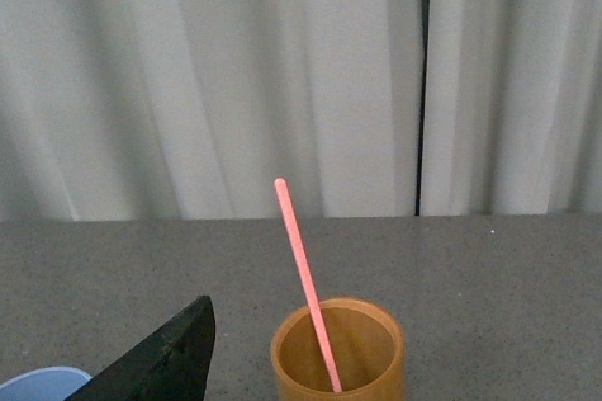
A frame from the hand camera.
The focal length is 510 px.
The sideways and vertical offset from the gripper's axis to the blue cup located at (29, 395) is 22 centimeters left and 19 centimeters down.
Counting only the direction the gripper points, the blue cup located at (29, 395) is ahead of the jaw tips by 13 centimeters.
